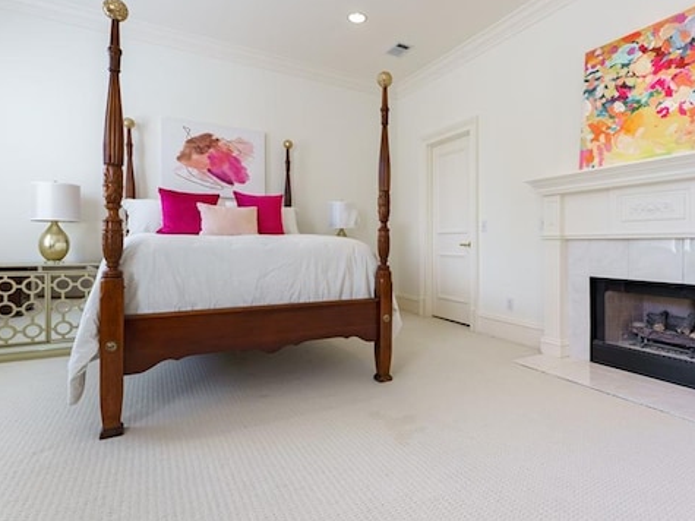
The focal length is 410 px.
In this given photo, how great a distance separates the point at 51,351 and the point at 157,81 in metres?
2.47

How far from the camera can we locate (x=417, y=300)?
15.7ft

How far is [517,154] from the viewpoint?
330 centimetres

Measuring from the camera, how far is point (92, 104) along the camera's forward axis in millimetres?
3736

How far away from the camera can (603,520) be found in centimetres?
119

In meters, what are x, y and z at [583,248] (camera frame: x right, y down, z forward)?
(1.69, -0.09, 2.76)

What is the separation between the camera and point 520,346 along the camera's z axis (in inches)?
128

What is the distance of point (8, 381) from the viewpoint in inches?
110

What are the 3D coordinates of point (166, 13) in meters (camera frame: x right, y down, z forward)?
(-1.53, -2.12, 3.61)

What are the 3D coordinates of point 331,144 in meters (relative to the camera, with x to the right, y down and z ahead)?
(-0.16, -1.37, 4.79)

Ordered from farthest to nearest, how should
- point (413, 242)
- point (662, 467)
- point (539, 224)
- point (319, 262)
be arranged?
point (413, 242) → point (539, 224) → point (319, 262) → point (662, 467)

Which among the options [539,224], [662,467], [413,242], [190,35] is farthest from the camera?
[413,242]

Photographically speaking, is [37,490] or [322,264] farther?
[322,264]

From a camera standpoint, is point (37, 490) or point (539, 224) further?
point (539, 224)

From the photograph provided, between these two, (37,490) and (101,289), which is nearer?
(37,490)

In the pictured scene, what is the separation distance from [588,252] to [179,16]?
3.87m

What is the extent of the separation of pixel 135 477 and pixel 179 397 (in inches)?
32.9

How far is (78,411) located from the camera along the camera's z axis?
7.36 feet

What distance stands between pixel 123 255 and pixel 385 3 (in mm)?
2713

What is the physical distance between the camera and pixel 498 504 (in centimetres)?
130

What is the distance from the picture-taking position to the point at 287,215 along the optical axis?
4.14 metres

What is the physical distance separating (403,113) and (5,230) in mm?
3971

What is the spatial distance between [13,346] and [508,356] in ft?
11.7
